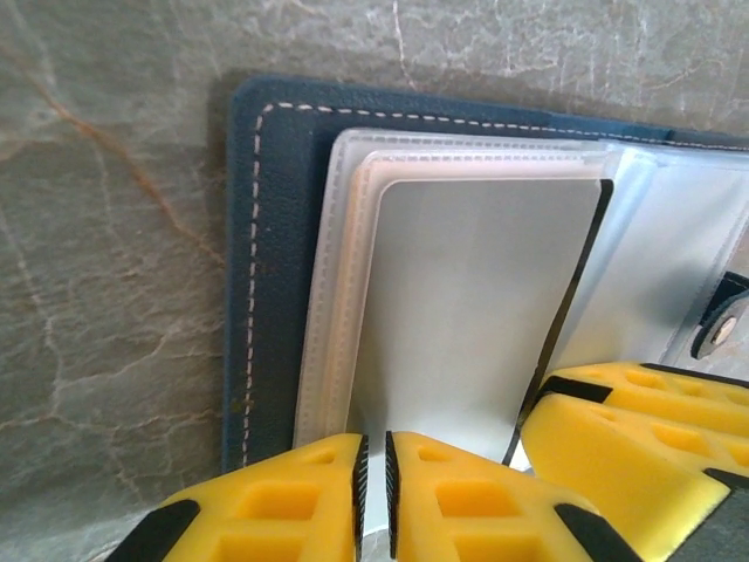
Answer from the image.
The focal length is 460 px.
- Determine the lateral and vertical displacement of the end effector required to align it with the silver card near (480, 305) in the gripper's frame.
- 2.1 cm right, 2.7 cm up.
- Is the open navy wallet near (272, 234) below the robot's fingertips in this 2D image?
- No.
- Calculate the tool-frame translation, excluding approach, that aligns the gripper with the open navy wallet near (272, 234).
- 1.6 cm left, 4.8 cm up.
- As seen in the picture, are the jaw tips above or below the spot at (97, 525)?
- Above.
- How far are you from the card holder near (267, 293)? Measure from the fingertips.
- 4.2 cm.
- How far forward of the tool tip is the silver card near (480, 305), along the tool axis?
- 1.3 cm.
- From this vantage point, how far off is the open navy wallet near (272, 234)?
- 6.9 cm.
